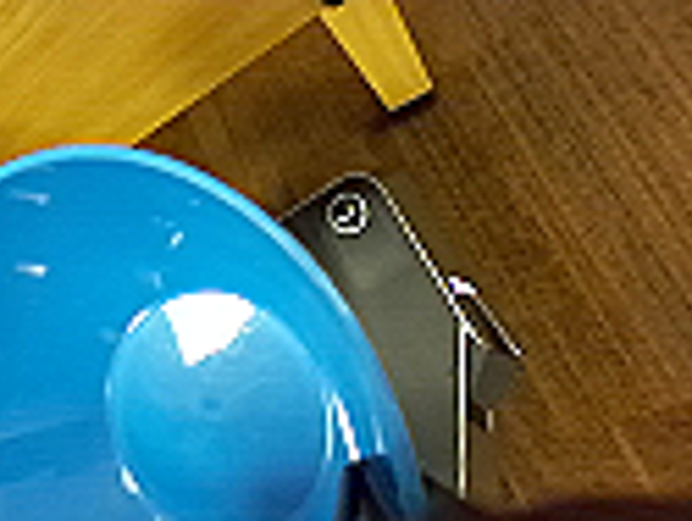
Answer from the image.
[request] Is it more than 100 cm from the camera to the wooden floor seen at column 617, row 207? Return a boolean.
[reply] false
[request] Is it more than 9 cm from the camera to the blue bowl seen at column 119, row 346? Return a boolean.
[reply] true
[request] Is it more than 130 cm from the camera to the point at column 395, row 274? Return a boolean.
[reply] false
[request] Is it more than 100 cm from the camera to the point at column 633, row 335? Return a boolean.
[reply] false
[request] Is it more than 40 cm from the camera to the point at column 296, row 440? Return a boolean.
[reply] false
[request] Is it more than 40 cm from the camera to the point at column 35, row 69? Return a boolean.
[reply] false
